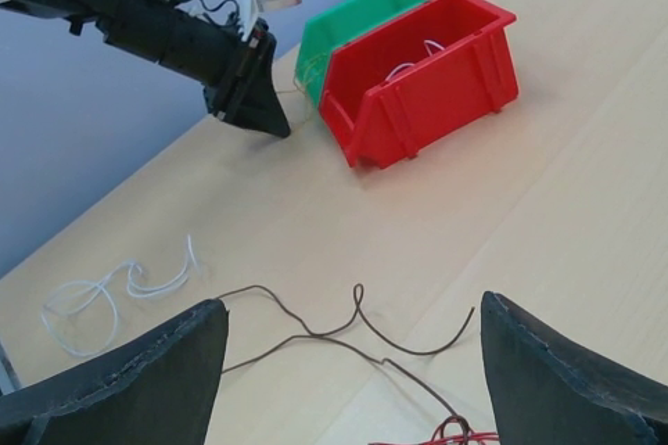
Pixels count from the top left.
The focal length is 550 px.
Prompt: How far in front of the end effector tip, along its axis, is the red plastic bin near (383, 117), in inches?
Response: Around 11.5 in to go.

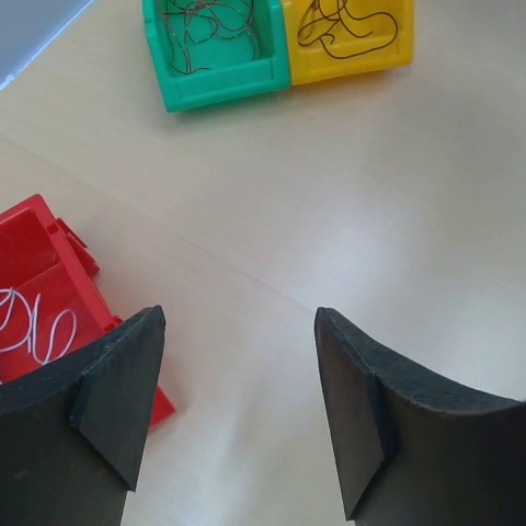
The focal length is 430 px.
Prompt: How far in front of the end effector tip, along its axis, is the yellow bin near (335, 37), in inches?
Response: Around 14.1 in to go.

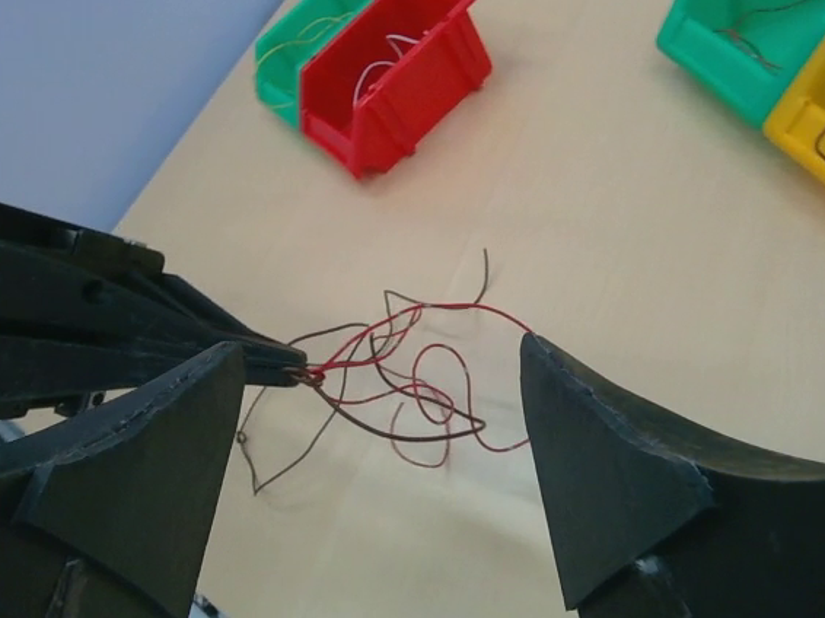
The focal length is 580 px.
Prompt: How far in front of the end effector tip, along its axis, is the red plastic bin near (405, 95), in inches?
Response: Around 14.2 in to go.

